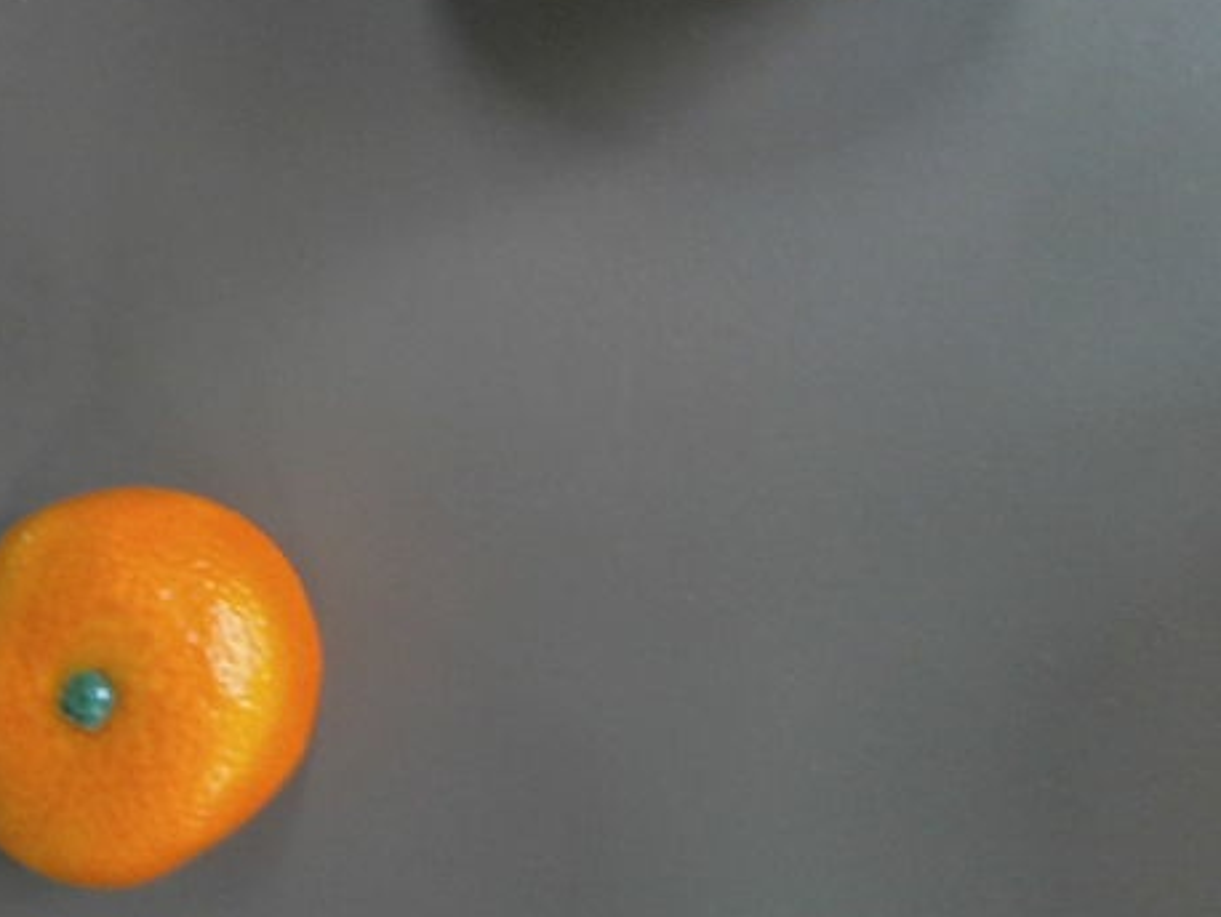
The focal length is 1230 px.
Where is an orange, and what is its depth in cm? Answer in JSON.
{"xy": [123, 681], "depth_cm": 21.3}
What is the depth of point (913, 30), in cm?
27.9
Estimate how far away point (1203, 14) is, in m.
0.275
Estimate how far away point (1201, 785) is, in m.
0.250
